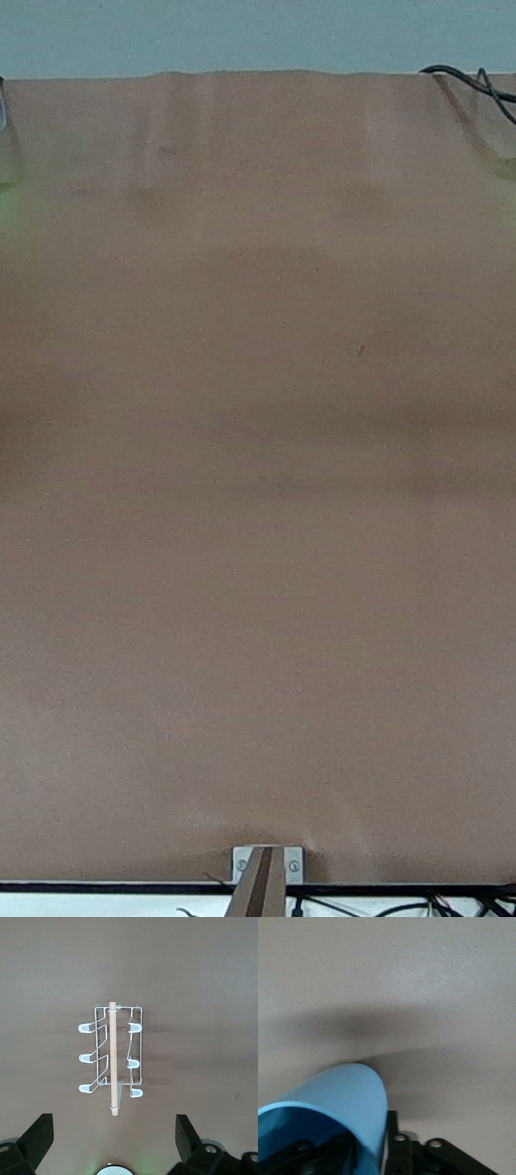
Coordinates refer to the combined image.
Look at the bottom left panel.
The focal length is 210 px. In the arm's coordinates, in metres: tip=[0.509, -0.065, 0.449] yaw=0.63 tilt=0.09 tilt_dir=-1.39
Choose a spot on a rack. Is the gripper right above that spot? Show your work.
Rack: at (112, 1057)
Going straight down, the gripper lands at: (130, 1043)
Gap right in the image ≈ -0.032 m
Gap up in the image ≈ -0.003 m
Image right, in the arm's axes = (cos(yaw), sin(yaw)) = (cos(0.63), sin(0.63)) = (0.808, 0.589)
Image up, in the arm's axes = (-sin(yaw), cos(yaw)) = (-0.589, 0.808)
Move = gap right × image right + gap up × image up = -0.032 × (0.808, 0.589) + (-0.003) × (-0.589, 0.808) = (-0.024, -0.021) m
New position = tip + move = (0.509, -0.065) + (-0.024, -0.021) = (0.485, -0.086) m
Length of the move = √((-0.024)² + (-0.021)²) = 0.032 m
Lined up (within 0.02 m)? 0.032 ≥ 0.02, so no
